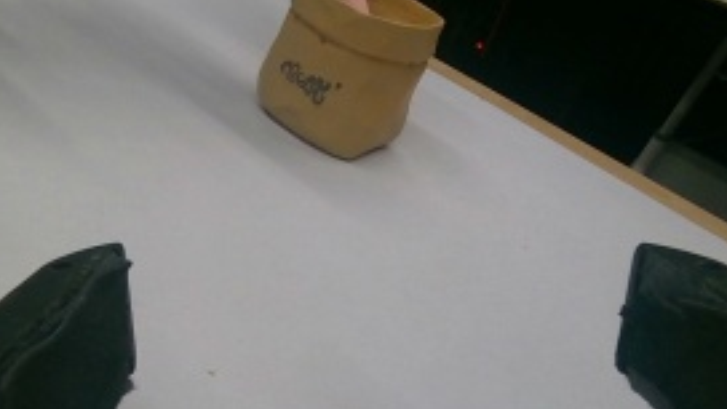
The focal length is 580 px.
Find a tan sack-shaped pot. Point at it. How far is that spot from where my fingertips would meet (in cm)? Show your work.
Where the fingertips would meet: pixel (373, 266), depth ≈ 11.2 cm
Tan sack-shaped pot: pixel (346, 60), depth ≈ 28.2 cm
Ahead = object depth − fingertip depth = 28.2 − 11.2 = 17.0 cm
Right of the fingertips ≈ 0.0 cm
Down from the fingertips ≈ -9.0 cm
Total distance = √(ahead² + right² + down²) = √(17.0² + 0.0² + (-9.0)²) = 19.2 cm
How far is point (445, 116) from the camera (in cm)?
40.8
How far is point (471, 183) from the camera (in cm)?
33.8
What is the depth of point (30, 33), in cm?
32.6
